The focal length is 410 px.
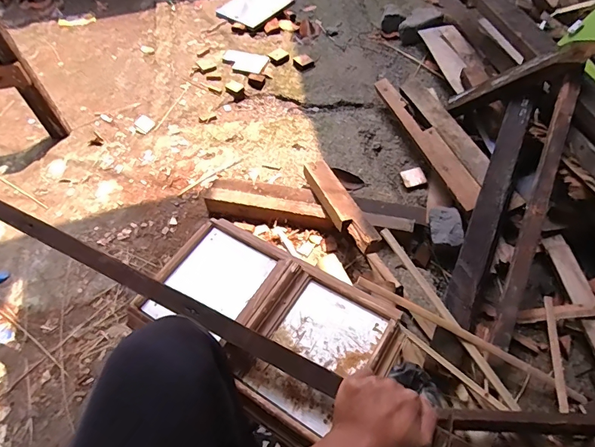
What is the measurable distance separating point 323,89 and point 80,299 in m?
1.007

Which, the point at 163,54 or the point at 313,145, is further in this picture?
the point at 163,54

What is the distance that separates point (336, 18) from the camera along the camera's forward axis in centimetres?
169.5

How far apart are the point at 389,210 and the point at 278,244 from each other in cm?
29.0

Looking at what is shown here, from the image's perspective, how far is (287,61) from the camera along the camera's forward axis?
152.4 centimetres

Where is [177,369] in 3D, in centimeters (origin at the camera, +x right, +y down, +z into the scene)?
(-11.9, 14.4, 40.4)

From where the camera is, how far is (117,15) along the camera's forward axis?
1.910 meters

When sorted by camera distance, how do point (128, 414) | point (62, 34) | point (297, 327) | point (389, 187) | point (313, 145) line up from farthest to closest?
1. point (62, 34)
2. point (313, 145)
3. point (389, 187)
4. point (297, 327)
5. point (128, 414)

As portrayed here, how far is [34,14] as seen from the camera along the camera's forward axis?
1983mm

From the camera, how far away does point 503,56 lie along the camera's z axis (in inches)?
49.81

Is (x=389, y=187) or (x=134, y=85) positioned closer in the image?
(x=389, y=187)

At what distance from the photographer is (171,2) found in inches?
74.73

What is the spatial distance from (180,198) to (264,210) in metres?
0.255

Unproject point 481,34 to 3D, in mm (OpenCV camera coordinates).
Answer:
(589, -604, 1305)

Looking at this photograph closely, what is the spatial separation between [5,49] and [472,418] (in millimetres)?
1462

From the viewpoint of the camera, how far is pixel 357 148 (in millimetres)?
1226

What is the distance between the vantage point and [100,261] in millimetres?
572

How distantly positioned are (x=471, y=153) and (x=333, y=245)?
0.421 metres

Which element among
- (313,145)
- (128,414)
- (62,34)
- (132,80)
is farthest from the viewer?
(62,34)

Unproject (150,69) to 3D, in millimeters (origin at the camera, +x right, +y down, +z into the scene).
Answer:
(-559, -587, 1553)

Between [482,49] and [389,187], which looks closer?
[389,187]

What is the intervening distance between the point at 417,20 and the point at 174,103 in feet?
3.064

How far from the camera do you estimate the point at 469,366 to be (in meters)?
0.828
